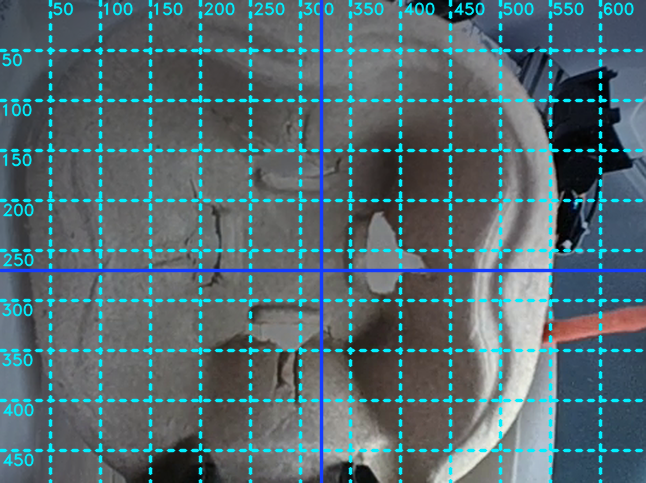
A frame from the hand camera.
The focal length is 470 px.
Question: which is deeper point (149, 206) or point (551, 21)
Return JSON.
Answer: {"value": "point (551, 21)"}

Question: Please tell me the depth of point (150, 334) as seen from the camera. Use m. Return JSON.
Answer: {"value_m": 0.095}

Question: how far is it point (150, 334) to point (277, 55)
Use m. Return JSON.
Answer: {"value_m": 0.064}

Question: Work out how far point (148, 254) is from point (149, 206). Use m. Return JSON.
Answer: {"value_m": 0.010}

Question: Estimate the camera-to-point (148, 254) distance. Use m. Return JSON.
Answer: {"value_m": 0.093}

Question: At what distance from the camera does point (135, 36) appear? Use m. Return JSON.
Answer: {"value_m": 0.075}

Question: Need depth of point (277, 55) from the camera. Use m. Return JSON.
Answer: {"value_m": 0.078}

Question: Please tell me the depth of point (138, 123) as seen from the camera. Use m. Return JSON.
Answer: {"value_m": 0.086}

